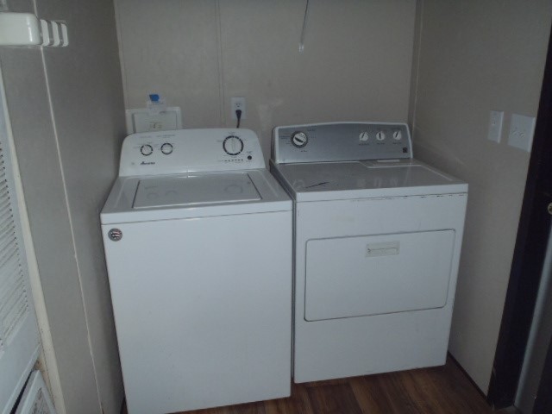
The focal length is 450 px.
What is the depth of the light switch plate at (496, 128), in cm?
178.5
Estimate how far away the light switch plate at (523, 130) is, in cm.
164.8
